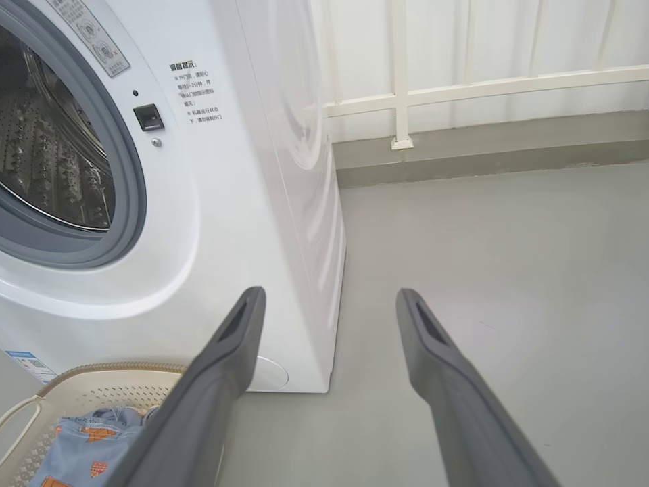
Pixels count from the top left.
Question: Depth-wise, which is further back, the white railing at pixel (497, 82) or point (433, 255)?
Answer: The white railing at pixel (497, 82)

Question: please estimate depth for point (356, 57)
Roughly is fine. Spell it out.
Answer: One hundred eleven centimetres

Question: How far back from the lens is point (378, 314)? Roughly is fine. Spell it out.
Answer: Sixty-eight centimetres

